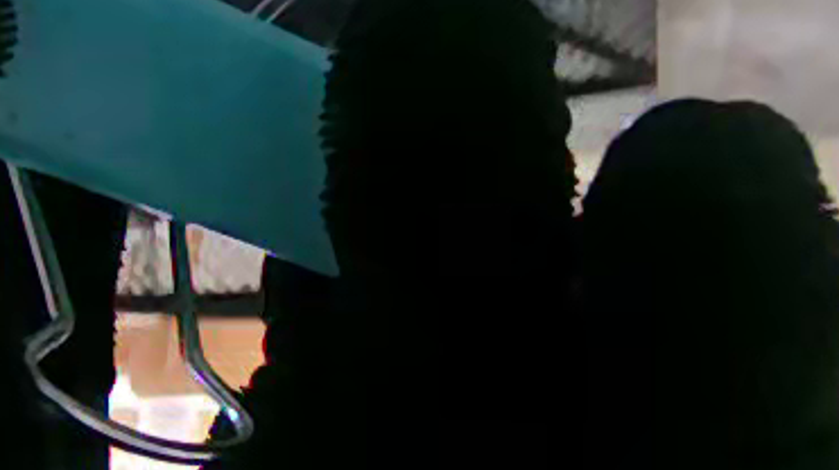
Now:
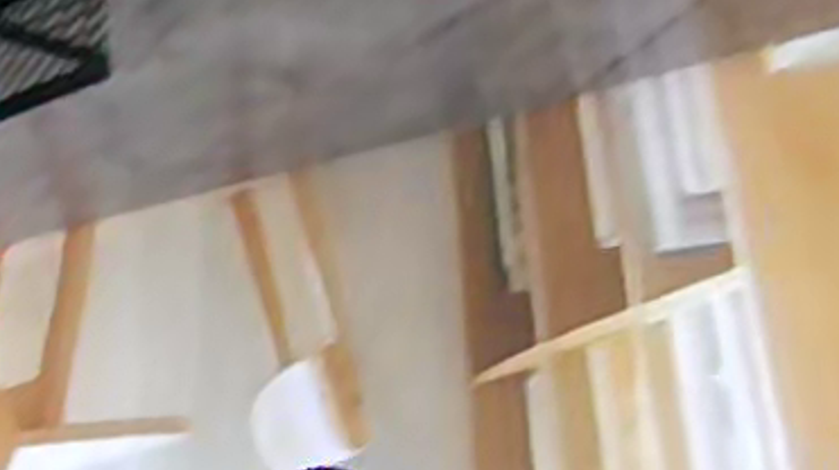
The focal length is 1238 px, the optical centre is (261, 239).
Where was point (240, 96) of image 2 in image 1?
[704, 81]
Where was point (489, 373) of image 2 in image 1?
out of view
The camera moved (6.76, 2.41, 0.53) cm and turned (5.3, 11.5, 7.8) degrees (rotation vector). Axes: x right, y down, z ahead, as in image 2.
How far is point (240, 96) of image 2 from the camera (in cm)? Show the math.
In image 1: (704, 81)
Lens distortion: small
With the camera's turn undone = (704, 81) rotated by (-5.3, -11.5, -7.8) degrees = (421, 162)
Disparity in x = 421 - 240 = 181 px
Pixels from centre = 421 - 261 = 160 px
Depth = (focal length * move right - pixels from centre * move ahead) / disparity = (1238 * 6.76 - 160 * 0.53) / 181 = (8368.88 - 84.8) / 181 = 8284.08 / 181 = 45.8 cm
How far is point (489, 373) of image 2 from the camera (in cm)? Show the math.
In image 1: out of view, so can't triangulate
Depth: about 48.7 cm
